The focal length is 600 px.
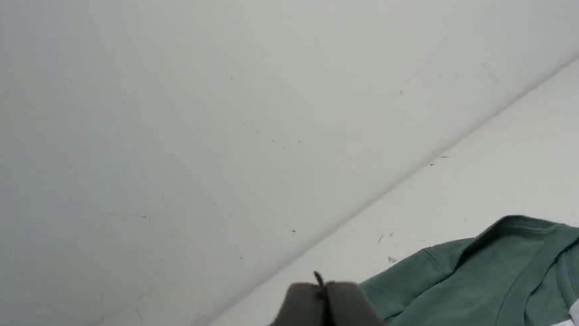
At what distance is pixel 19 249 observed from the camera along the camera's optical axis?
2.684 ft

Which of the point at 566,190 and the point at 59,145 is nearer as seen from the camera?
the point at 566,190

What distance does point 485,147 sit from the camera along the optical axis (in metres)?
0.736

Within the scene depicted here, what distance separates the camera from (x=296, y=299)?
0.105 metres

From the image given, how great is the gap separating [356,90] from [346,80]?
0.064ft

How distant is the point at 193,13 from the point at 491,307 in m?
0.457

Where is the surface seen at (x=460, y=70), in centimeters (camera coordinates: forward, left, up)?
(76.6, -21.7, 11.7)

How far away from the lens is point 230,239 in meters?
0.844

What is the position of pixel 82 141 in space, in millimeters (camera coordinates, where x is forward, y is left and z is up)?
(759, 256, 27)

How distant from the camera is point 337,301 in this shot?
104 millimetres

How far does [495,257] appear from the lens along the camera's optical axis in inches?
20.21

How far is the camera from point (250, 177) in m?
0.806

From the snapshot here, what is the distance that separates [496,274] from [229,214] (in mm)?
419

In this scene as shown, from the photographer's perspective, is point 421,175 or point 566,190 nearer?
point 566,190

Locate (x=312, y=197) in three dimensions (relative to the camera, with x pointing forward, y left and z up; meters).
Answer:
(0.827, -0.032, -0.047)

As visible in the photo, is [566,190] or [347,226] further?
[347,226]

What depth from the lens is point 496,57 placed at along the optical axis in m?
0.763

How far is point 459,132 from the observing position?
80.0 cm

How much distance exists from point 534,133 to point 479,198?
4.38 inches

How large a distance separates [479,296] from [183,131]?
0.427 metres

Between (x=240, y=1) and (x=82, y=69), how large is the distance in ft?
0.661
